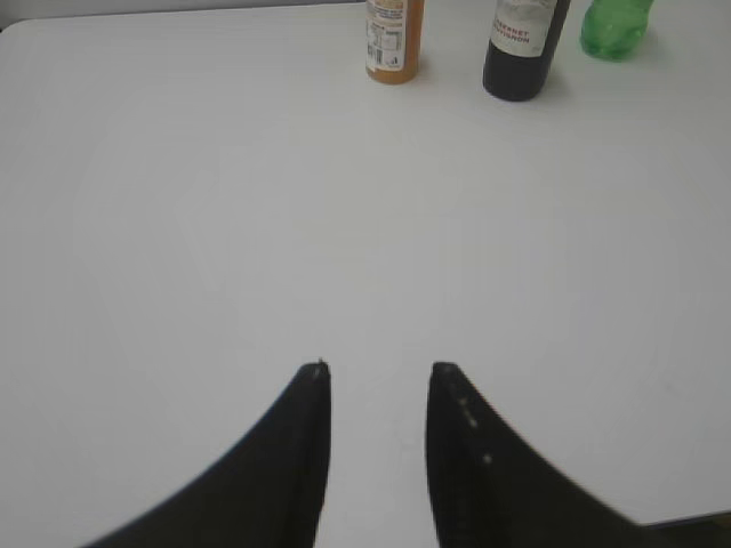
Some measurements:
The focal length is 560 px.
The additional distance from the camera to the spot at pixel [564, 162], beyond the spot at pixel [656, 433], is 14.0 cm.
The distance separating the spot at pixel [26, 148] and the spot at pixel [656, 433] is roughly 44.9 cm.
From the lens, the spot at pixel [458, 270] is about 36.5 cm away.
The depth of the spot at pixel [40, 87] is 45.5 cm.
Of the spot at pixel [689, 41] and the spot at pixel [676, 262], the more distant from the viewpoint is the spot at pixel [689, 41].
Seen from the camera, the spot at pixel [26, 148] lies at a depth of 41.0 cm.
